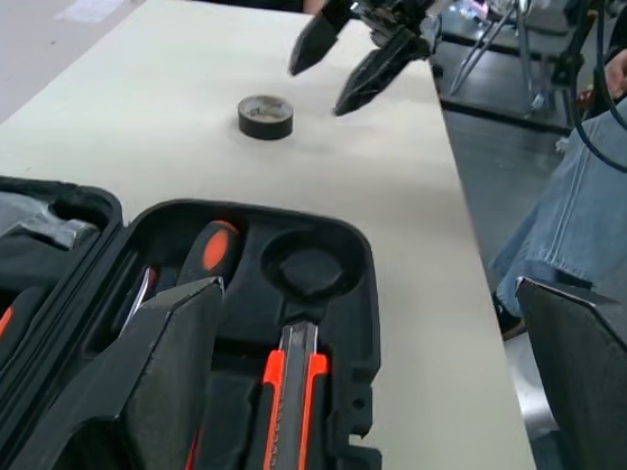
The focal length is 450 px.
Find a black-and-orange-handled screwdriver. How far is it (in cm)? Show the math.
Location: (212, 257)
Edges: (191, 249), (236, 264)
Span in the image = sqrt((236 - 191)^2 + (264 - 249)^2) = 47 px
Real span: about 2.6 cm
Distance = focal length * real span / span in the image = 450 * 2.6 / 47 = 24.9 cm
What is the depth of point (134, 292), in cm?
23.0
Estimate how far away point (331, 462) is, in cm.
17.6
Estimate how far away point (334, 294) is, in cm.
24.0
